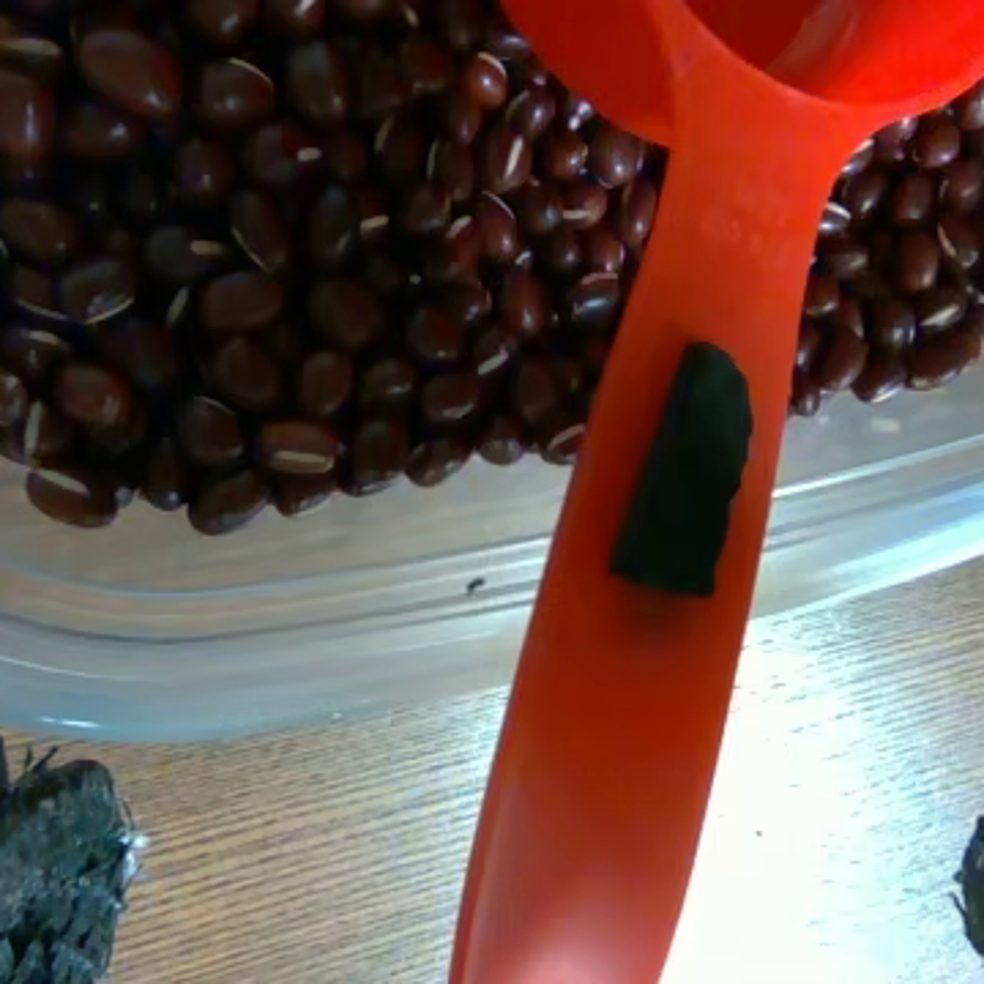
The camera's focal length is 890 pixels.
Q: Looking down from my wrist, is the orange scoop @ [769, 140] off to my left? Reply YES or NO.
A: NO
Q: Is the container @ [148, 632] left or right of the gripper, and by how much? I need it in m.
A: 0.033 m to the left
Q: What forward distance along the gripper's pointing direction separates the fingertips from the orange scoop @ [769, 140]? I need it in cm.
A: about 0.5 cm
